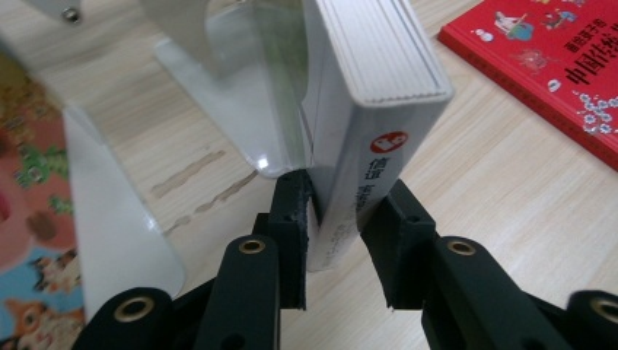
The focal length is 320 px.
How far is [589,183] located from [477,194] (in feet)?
0.243

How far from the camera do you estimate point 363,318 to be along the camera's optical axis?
0.152 meters

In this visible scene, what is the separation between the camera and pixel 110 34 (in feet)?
0.735

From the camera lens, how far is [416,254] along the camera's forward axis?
2.96 inches

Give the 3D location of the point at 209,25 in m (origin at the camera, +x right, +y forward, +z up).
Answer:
(-0.074, 0.233, 0.111)

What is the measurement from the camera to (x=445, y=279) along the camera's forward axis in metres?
0.065

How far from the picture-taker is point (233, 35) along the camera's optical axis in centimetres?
22.9

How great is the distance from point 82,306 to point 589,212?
273mm

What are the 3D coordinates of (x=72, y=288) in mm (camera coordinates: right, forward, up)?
(-106, 140, -51)

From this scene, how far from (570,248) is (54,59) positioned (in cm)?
33.9

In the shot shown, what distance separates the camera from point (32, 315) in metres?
0.116

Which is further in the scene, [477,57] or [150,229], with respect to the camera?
[477,57]

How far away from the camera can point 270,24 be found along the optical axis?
23.7 centimetres

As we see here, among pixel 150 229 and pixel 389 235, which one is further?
pixel 150 229

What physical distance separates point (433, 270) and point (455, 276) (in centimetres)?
1.0

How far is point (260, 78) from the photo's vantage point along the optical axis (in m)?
0.212
